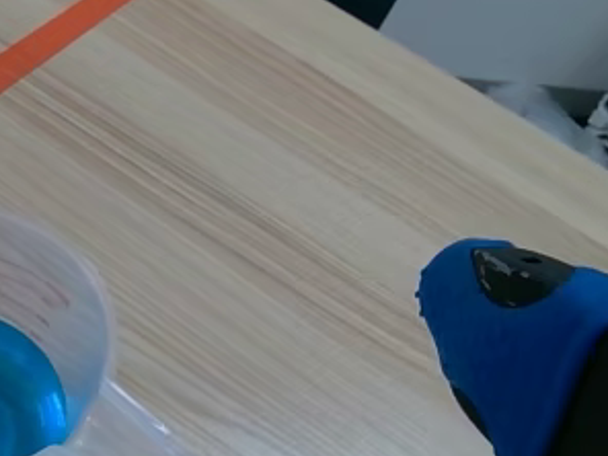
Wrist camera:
Query: Which one is closer up, point (220, 35) or point (342, 376)?
Result: point (342, 376)
Query: At what distance from the camera does point (541, 370) appear? Round it.
Result: 0.10 m
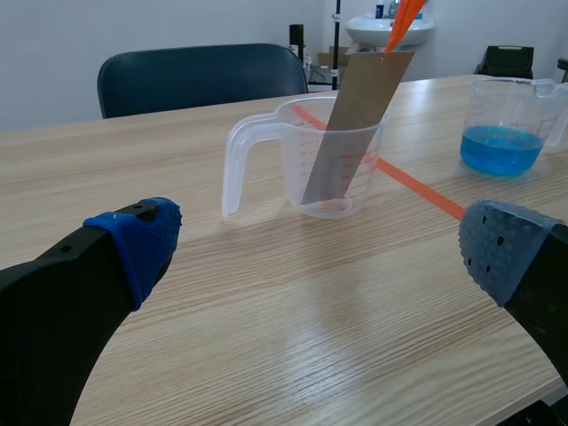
Query: Which one is closer up, point (539, 92) or point (62, 303)?
Result: point (62, 303)
Query: At what distance from the camera does point (462, 185) appear? Round it.
Result: 0.37 m
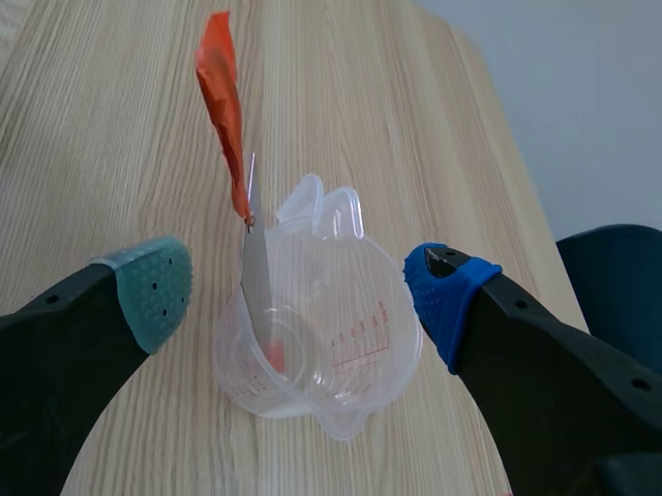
Query: Which one is closer up, point (301, 167) or point (354, 33)?
Result: point (301, 167)
Query: At what distance from the camera does point (511, 142) appear? Round it.
Result: 0.58 m
